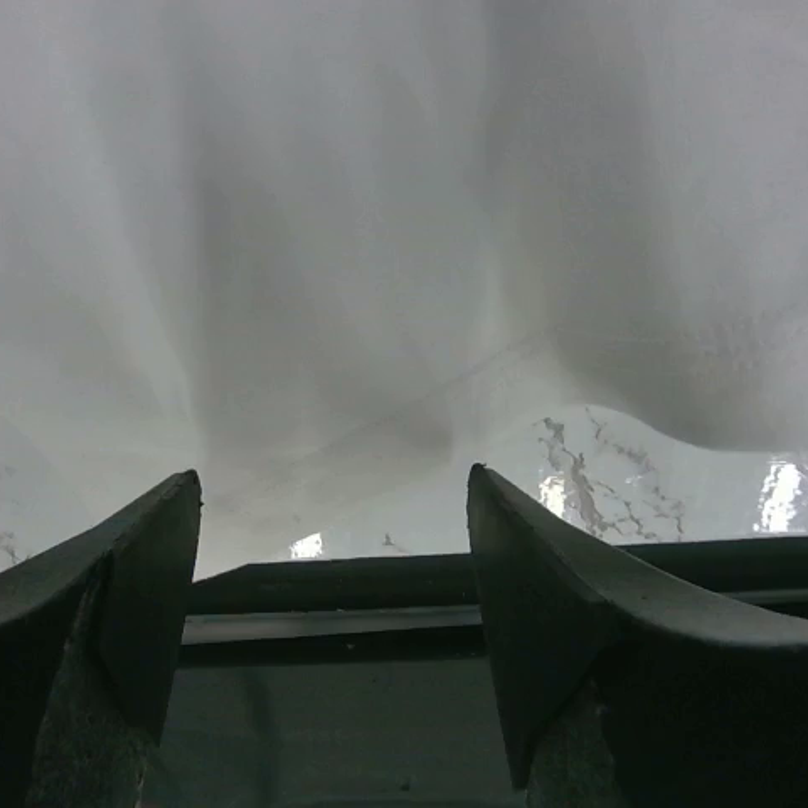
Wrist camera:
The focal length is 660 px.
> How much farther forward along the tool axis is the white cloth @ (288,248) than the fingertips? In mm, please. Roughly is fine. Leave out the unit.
33
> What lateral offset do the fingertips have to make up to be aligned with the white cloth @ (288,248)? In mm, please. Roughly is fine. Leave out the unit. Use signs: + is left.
9
